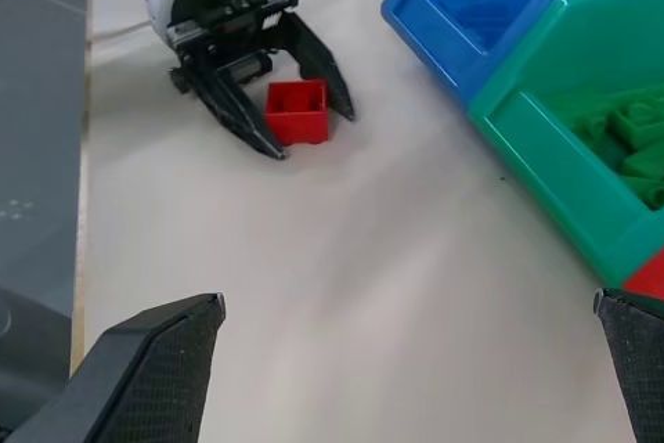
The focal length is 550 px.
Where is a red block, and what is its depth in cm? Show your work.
Position in the image: (298, 116)
Edge pixels: (294, 82), (299, 142)
Size in the image = √((299 − 294)² + (142 − 82)²) = 60 px
True size ≈ 3.3 cm
Depth = focal length × true size / size in the image = 550 × 3.3 / 60 = 30.2 cm
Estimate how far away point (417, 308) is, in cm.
23.4
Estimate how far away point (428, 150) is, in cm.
30.5
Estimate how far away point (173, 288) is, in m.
0.25
